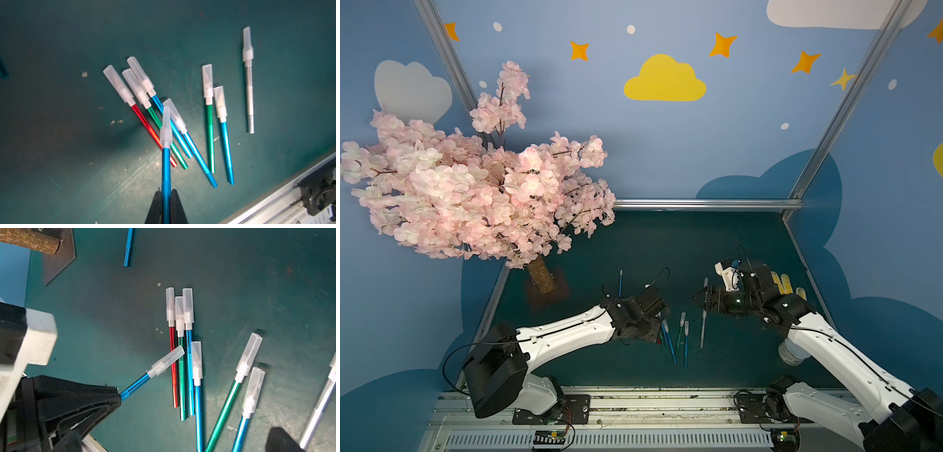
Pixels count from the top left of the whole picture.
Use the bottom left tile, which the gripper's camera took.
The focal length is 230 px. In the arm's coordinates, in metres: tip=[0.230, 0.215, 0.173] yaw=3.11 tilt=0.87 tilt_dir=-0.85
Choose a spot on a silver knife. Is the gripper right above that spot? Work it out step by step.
Silver knife: at (321, 402)
Spot straight below the gripper: (277, 390)
Gap right in the image ≈ 0.034 m
Gap up in the image ≈ -0.006 m
Image right, in the arm's axes = (cos(yaw), sin(yaw)) = (cos(3.11), sin(3.11)) = (-1.000, 0.032)
Image up, in the arm's axes = (-sin(yaw), cos(yaw)) = (-0.032, -1.000)
Move = gap right * image right + gap up * image up = 0.034 * (-1.000, 0.032) + (-0.006) * (-0.032, -1.000) = (-0.034, 0.007) m
Target = tip + move = (0.230, 0.215) + (-0.034, 0.007) = (0.196, 0.222) m
Distance to move = sqrt((-0.034)^2 + 0.007^2) = 0.035 m
Lined up (within 0.02 m)? 0.035 >= 0.02, so no
